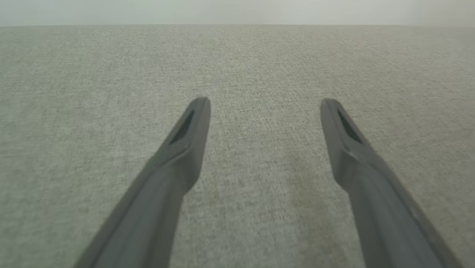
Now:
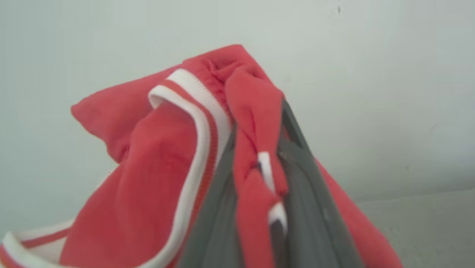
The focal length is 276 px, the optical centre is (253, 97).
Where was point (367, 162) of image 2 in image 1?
[216, 4]
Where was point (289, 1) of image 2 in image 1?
out of view
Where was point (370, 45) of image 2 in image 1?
out of view
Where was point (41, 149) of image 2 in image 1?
out of view
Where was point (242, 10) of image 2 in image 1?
out of view
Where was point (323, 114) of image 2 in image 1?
out of view
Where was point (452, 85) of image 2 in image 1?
out of view
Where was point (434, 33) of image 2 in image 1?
out of view
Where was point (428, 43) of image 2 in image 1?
out of view
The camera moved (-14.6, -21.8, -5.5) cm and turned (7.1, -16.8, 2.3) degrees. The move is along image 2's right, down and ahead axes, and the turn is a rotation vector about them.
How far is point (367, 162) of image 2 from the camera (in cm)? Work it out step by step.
Same point in image 1: (216, 4)
Lens distortion: small
Corrected for the turn = (216, 4) rotated by (-7.1, 16.8, -2.3) degrees = (295, 41)
Shift in y = 41 - 162 = -121 px
Pixels from centre = 41 - 97 = -56 px
Depth = (focal length × move down - pixels from centre × move ahead) / shift = (276 × (-21.8) - (-56) × (-5.5)) / (-121) = (-6016.8 - 308) / (-121) = -6324.8 / (-121) = 52.3 cm
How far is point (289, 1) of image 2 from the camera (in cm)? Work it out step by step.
Same point in image 1: out of view, so can't triangulate
Depth ≈ 38.8 cm
